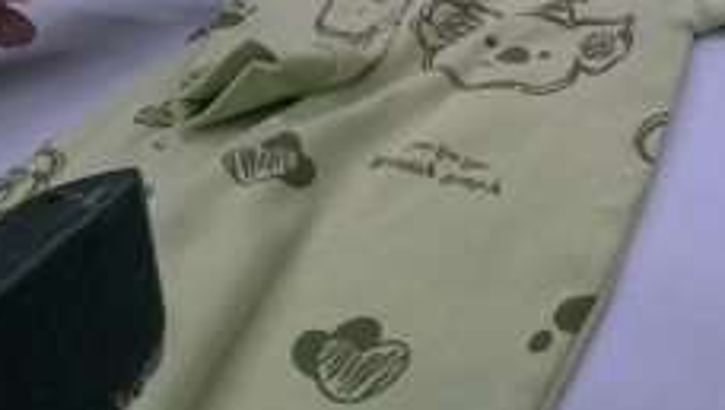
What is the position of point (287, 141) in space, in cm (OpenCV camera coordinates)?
(-2.4, -2.1, 23.6)

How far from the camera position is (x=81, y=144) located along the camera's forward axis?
28.7 cm

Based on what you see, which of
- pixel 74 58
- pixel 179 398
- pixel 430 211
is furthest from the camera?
pixel 74 58

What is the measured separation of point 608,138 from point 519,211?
4.3 centimetres

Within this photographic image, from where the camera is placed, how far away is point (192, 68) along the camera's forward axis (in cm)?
30.0

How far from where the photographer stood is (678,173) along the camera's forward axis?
20.4cm

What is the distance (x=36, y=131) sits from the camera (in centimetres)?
32.1

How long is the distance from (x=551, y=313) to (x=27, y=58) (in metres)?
0.323

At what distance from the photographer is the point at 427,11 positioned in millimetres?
303

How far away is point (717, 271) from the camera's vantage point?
0.570 ft

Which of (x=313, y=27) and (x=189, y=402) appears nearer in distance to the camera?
(x=189, y=402)

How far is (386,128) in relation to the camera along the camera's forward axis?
251mm

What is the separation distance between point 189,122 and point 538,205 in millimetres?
135

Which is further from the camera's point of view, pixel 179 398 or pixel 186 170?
pixel 186 170

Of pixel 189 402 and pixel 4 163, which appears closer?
pixel 189 402

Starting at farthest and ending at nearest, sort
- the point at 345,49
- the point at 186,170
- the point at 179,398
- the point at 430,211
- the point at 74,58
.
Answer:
the point at 74,58
the point at 345,49
the point at 186,170
the point at 430,211
the point at 179,398

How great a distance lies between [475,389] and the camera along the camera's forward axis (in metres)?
0.165

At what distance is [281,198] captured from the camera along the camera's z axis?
0.222 m

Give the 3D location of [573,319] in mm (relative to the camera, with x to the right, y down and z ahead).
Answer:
(54, 29, 171)

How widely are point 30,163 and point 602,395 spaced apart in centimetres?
23.3

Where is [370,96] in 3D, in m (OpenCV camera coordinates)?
(0.004, -0.041, 0.262)

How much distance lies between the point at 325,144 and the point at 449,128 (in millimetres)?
44

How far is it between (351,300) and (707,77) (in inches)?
5.92
